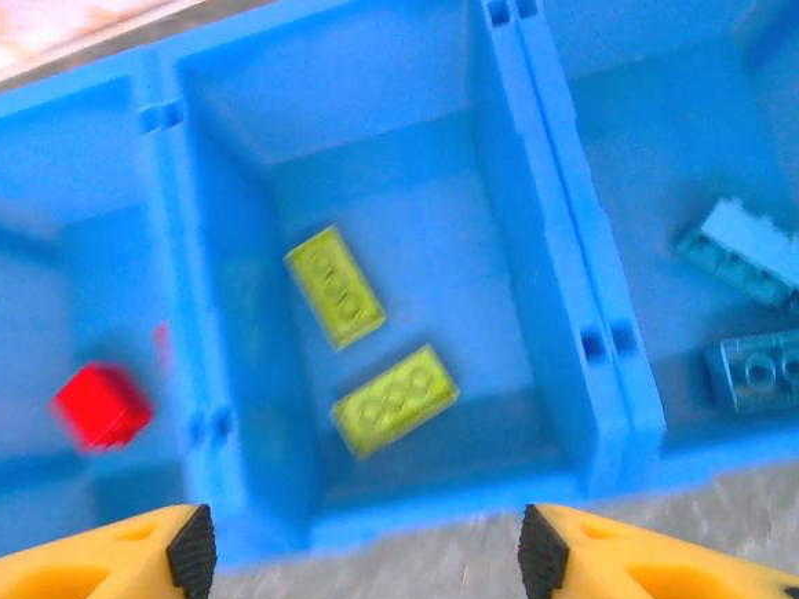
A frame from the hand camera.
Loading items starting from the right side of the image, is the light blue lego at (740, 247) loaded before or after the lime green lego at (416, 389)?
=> Before
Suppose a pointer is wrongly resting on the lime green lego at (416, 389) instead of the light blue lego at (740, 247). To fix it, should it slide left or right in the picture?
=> Right
